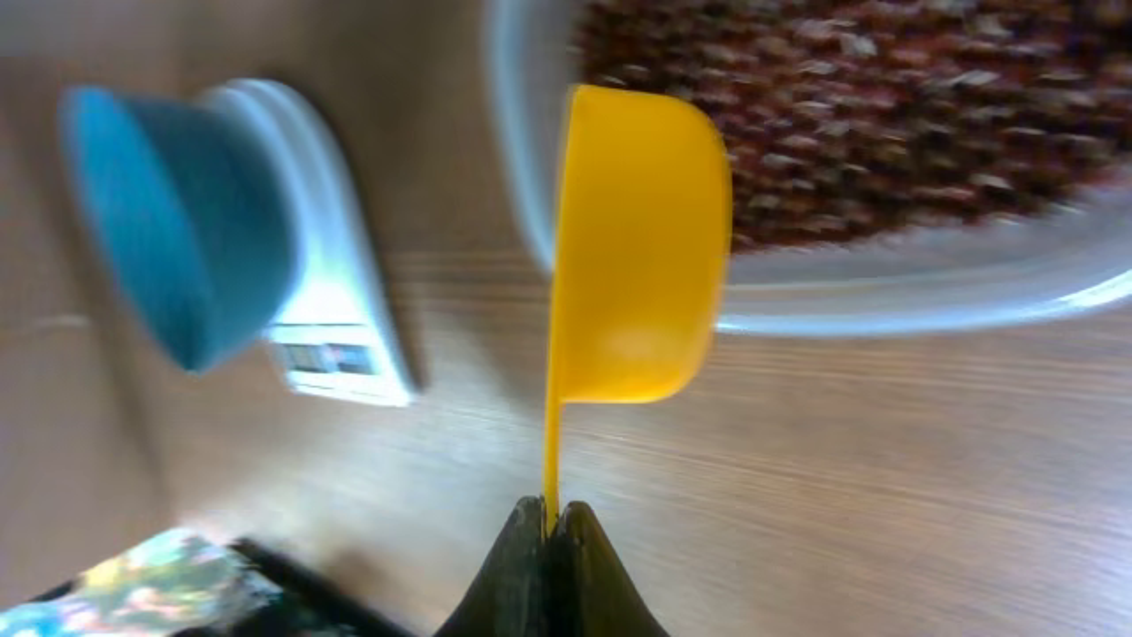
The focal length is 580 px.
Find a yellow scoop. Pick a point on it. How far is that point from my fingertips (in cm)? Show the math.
Where the fingertips would meet: pixel (559, 528), depth ≈ 9.5 cm
Yellow scoop: pixel (646, 176), depth ≈ 10.2 cm
Ahead = object depth − fingertip depth = 10.2 − 9.5 = 0.7 cm
Right of the fingertips ≈ 1.5 cm
Down from the fingertips ≈ -6.0 cm
Total distance = √(ahead² + right² + down²) = √(0.7² + 1.5² + (-6.0)²) = 6.2 cm
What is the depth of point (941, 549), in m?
0.210
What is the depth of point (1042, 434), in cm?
18.0
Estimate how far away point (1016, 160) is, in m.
0.131
